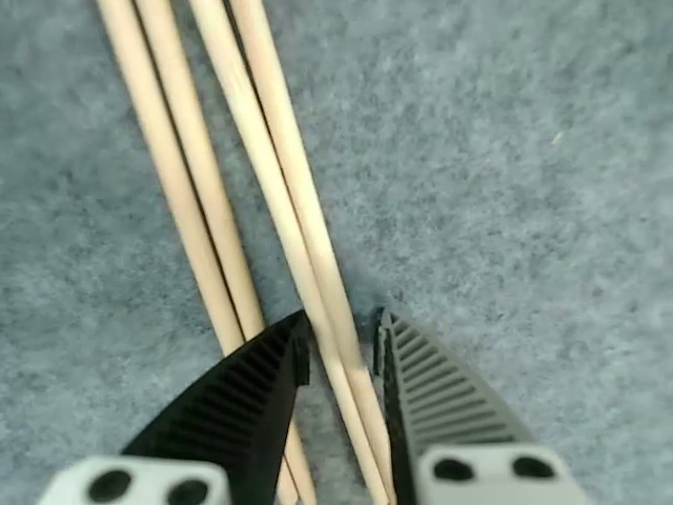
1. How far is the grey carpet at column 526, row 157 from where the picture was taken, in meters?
~0.122 m.
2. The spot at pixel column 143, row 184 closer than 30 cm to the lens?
Yes.
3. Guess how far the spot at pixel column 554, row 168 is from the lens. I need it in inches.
~4.8 in.
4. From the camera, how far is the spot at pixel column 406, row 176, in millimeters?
~124 mm.
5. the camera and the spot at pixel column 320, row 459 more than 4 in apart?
Yes.
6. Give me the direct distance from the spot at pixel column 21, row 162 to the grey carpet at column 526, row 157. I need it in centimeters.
~12.7 cm.
